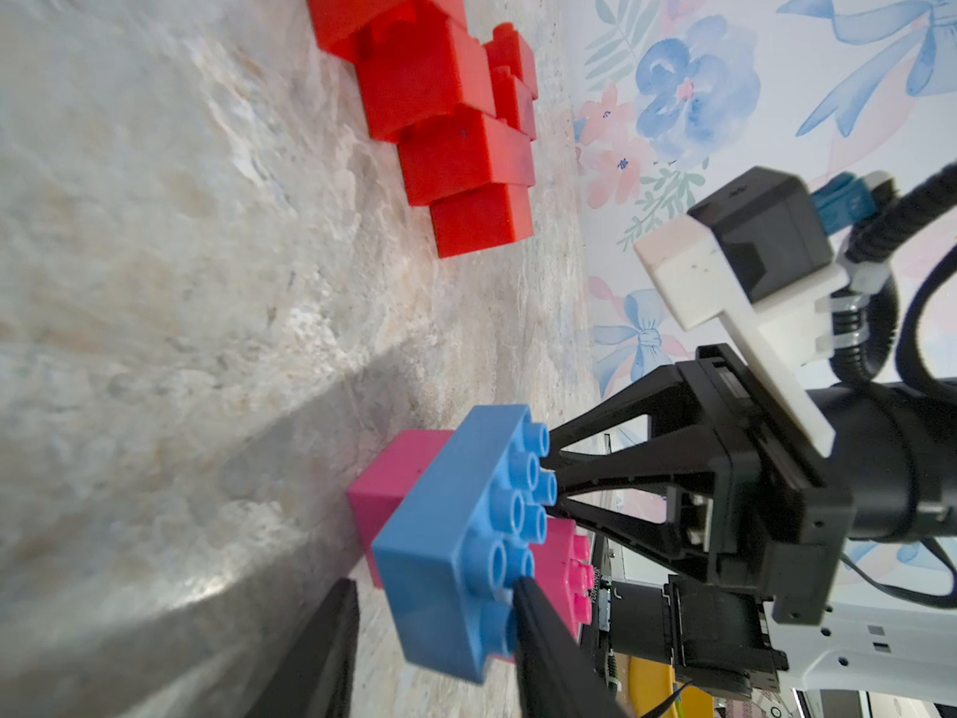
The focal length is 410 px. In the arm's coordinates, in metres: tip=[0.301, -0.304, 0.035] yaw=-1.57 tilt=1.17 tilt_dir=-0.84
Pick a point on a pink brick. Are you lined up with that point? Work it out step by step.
Pink brick: pixel (397, 477)
Where the gripper would land if lowered vertically: (357, 576)
Gap right in the picture ≈ 0.002 m
Gap up in the picture ≈ 0.024 m
Picture right, in the arm's axes = (cos(yaw), sin(yaw)) = (cos(-1.57), sin(-1.57)) = (0.001, -1.000)
Picture up, in the arm's axes = (-sin(yaw), cos(yaw)) = (1.000, 0.001)
Move = gap right · picture right + gap up · picture up = 0.002 · (0.001, -1.000) + 0.024 · (1.000, 0.001) = (0.024, -0.002) m
Goal = tip + move = (0.301, -0.304) + (0.024, -0.002) = (0.325, -0.306) m
Length of the move = √(0.024² + (-0.002)²) = 0.024 m
Lined up (within 0.02 m)? 0.024 ≥ 0.02, so no
